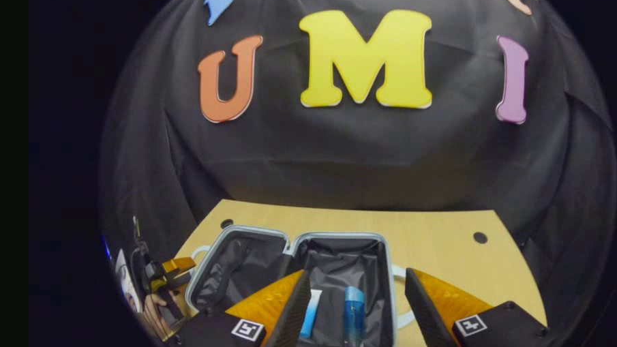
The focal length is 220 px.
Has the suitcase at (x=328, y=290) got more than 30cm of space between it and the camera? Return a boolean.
true
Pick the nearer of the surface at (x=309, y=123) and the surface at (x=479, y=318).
the surface at (x=479, y=318)
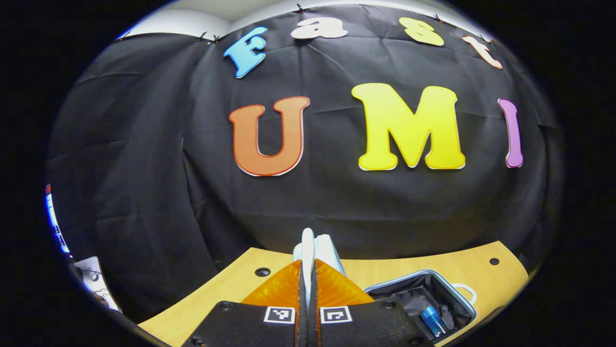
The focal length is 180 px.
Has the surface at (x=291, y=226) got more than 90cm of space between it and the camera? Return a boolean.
false
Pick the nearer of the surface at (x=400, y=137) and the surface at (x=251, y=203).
the surface at (x=400, y=137)
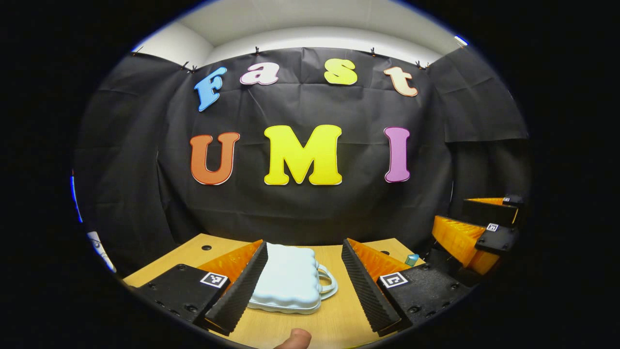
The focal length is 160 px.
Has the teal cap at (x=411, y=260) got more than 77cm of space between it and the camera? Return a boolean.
false
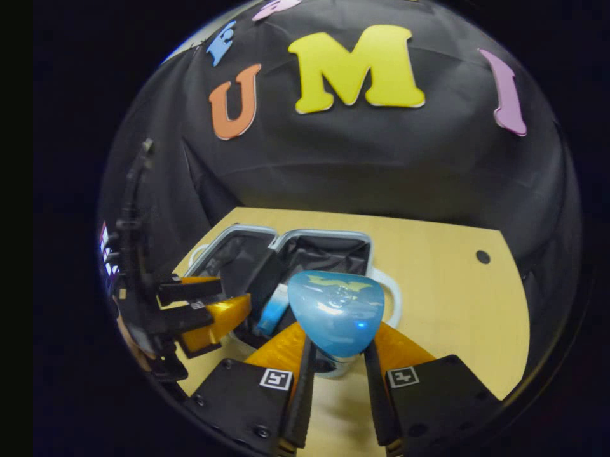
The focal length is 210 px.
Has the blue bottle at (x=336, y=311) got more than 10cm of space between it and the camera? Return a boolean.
false
